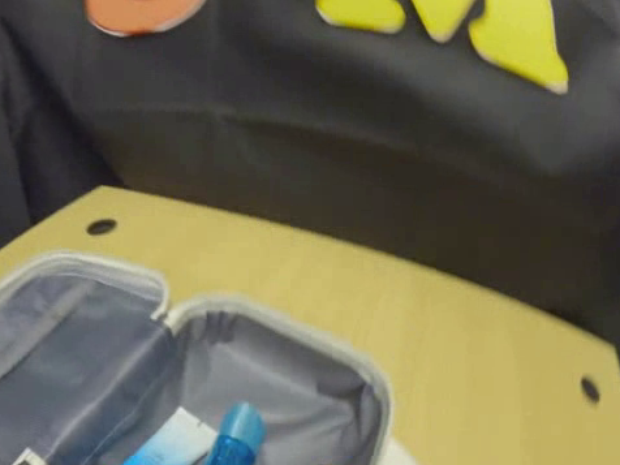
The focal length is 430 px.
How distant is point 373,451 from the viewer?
24.7 cm

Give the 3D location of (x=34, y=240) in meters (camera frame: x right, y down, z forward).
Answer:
(-0.406, -0.009, 0.551)

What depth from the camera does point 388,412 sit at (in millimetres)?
269

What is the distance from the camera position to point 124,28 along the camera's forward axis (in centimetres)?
50.7

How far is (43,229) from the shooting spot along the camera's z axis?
578 millimetres

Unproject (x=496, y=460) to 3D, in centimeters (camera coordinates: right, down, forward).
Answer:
(20.0, 23.2, 33.9)

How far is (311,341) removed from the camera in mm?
327

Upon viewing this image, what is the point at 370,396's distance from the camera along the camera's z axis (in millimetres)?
298

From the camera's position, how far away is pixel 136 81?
1.817 ft

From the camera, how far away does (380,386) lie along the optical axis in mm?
290

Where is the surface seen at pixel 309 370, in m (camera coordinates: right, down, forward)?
(0.002, 0.124, 0.330)

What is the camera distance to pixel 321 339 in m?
0.326
